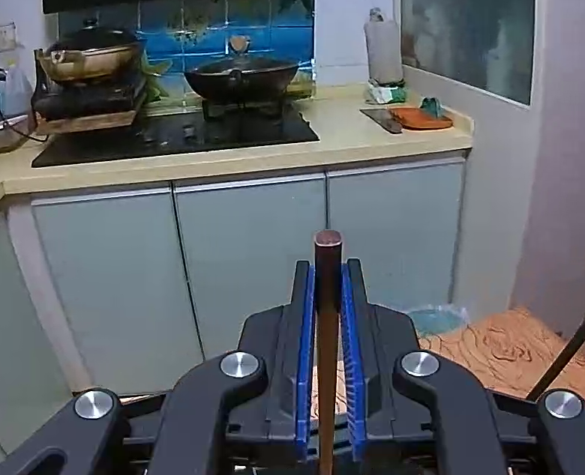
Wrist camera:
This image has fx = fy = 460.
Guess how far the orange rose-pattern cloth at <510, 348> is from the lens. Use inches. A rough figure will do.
About 23 inches

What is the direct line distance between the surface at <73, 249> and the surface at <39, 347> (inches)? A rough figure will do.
About 13 inches

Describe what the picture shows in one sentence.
A black gripper with blue-edged fingers holds a thin brown stick upright in front of a kitchen counter with pale cabinets, a black cooktop and dark pans.

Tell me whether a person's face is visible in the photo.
No, there is no person's face visible.

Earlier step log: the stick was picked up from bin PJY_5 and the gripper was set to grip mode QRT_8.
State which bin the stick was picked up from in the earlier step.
The stick was picked up from bin PJY_5.

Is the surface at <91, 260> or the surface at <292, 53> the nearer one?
The surface at <91, 260>

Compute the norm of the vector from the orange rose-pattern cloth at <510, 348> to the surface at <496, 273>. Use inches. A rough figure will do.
About 22 inches

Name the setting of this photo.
A home kitchen

